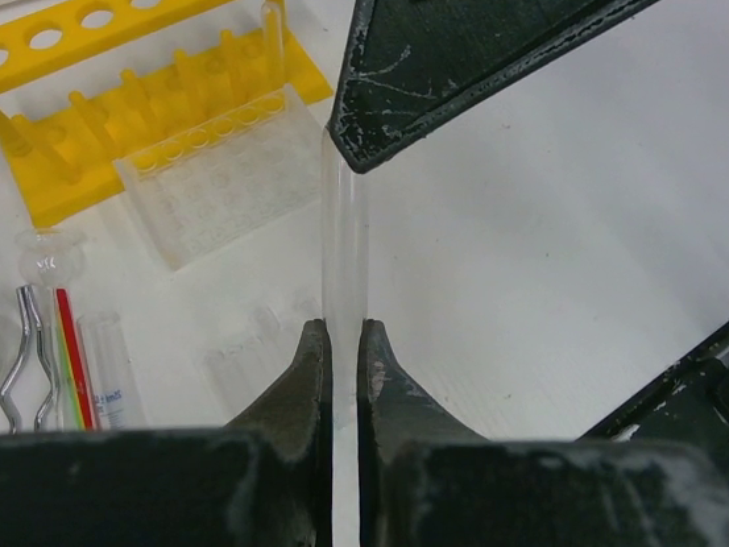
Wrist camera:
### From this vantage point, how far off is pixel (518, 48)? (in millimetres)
Around 98mm.

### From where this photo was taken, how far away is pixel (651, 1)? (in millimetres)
The camera is 84mm from pixel (651, 1).

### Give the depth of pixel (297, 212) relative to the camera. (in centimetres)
Its depth is about 36.5cm.

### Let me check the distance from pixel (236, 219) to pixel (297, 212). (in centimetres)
Around 4.3cm.

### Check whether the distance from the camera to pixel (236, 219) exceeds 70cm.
no

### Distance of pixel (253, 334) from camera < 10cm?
no

